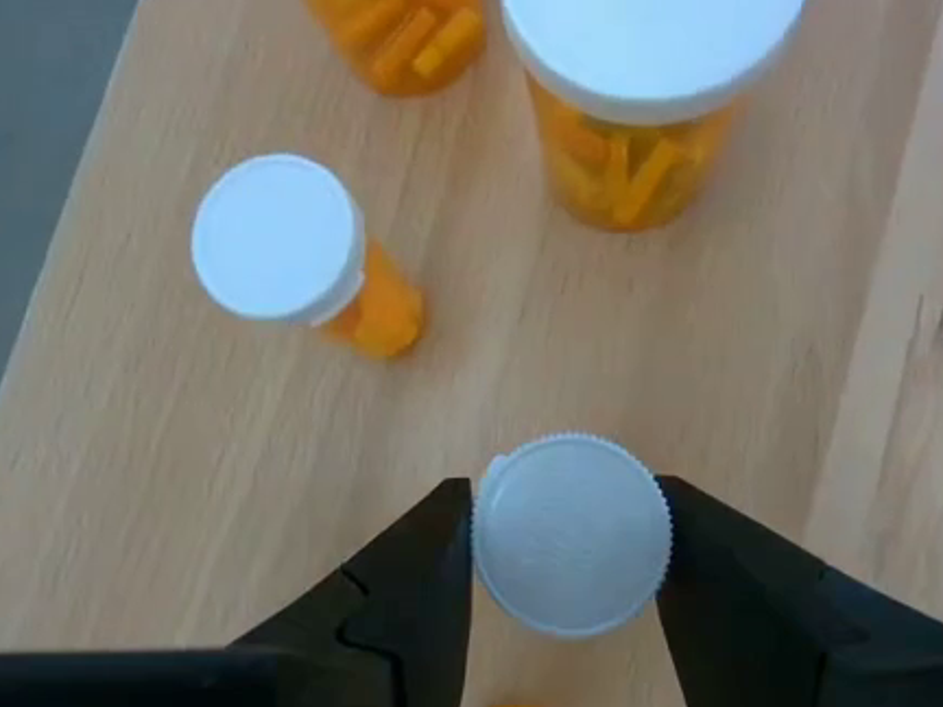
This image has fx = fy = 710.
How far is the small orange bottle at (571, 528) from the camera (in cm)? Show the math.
True size ≈ 2.6 cm
Endpoints: (571, 435), (571, 638)
Size in the image = 638 - 435 = 203 px
Depth = focal length × true size / size in the image = 710 × 2.6 / 203 = 9.1 cm
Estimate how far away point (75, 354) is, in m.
0.17
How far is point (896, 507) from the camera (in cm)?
28.5
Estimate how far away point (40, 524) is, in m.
0.17
